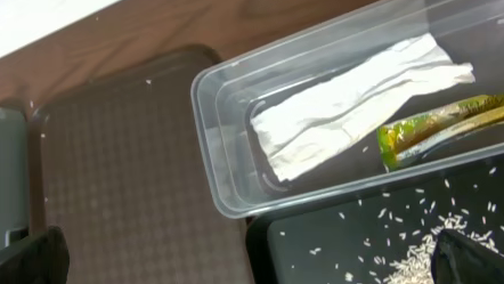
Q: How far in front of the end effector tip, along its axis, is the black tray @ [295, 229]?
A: 0.229 m.
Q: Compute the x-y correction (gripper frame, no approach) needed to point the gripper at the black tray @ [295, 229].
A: Right 0.050 m, then down 0.185 m.
